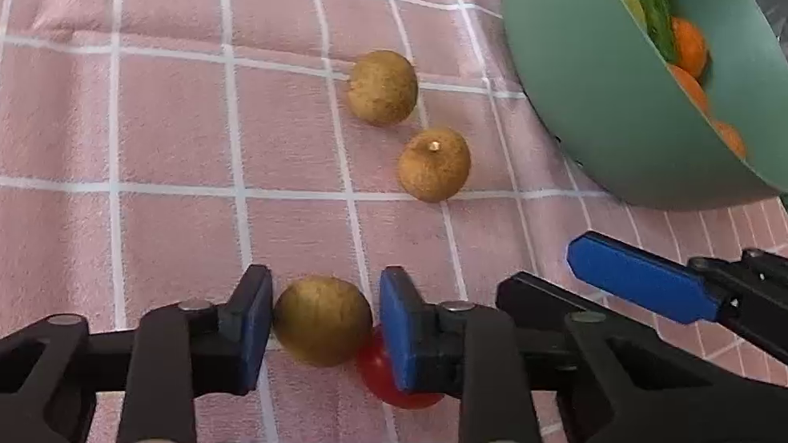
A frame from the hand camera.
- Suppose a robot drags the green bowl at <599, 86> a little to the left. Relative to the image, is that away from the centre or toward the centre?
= toward the centre
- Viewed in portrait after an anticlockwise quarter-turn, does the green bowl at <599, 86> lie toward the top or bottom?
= top
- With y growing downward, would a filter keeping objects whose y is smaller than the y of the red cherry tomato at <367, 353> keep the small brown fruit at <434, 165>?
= yes
